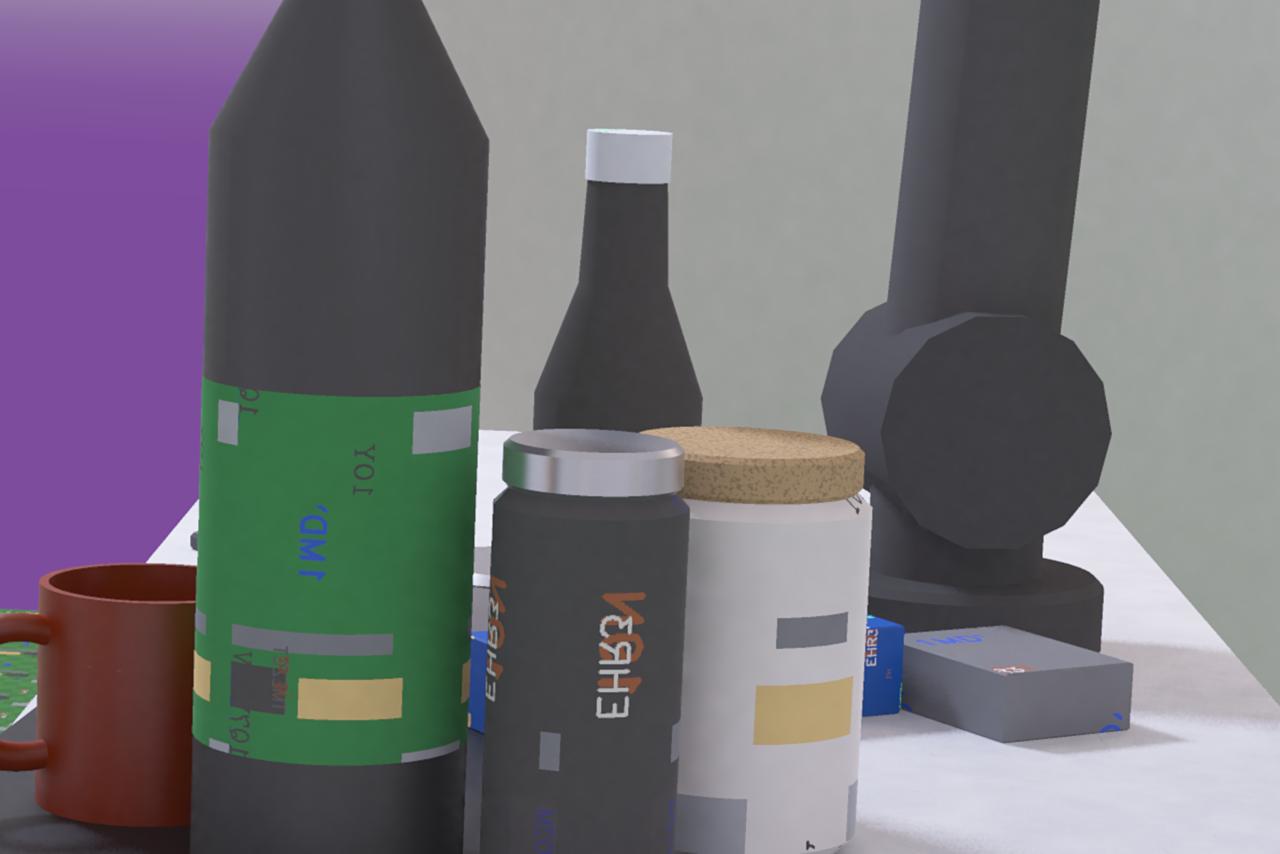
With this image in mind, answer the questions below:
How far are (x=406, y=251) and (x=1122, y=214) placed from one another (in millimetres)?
4024

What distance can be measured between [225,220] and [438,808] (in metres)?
0.197

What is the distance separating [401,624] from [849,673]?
155 mm

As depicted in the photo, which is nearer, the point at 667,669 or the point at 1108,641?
the point at 667,669

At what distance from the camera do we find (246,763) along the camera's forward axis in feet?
3.532

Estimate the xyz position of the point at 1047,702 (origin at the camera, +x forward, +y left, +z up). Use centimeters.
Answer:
(133.9, -15.8, -10.7)

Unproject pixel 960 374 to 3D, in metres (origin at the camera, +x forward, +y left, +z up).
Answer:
(1.443, -0.134, 0.022)

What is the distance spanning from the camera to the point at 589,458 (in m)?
1.049

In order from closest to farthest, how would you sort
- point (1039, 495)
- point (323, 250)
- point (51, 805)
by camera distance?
point (323, 250) → point (51, 805) → point (1039, 495)

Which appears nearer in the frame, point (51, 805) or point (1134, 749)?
point (51, 805)

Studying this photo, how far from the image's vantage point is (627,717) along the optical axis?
3.479 ft

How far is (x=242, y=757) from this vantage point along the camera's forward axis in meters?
1.077

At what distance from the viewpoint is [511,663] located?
1.065 m

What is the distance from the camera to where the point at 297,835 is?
1.074m

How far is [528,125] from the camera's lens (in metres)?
6.087

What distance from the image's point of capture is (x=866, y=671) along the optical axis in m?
1.359

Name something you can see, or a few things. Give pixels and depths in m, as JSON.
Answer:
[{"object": "box", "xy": [1014, 684], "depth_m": 1.329}]

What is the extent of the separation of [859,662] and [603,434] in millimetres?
121
